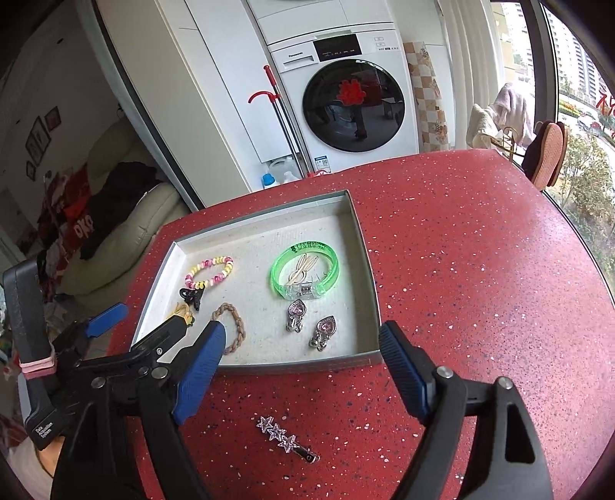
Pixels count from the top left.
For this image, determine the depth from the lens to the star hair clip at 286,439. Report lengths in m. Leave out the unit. 0.151
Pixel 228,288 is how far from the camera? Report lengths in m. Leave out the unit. 0.289
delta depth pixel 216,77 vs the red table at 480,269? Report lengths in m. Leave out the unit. 0.613
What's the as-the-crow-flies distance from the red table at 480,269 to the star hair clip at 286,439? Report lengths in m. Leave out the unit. 0.245
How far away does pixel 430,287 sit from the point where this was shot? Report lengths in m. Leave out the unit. 0.207
